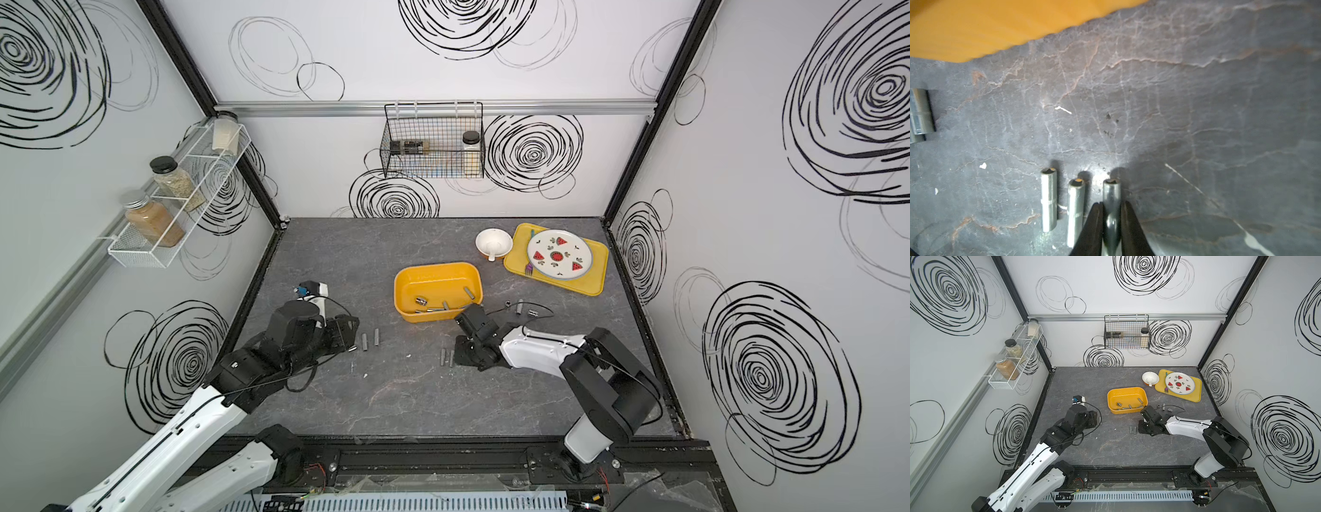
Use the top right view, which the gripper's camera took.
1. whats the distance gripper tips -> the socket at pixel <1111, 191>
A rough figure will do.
15 mm.
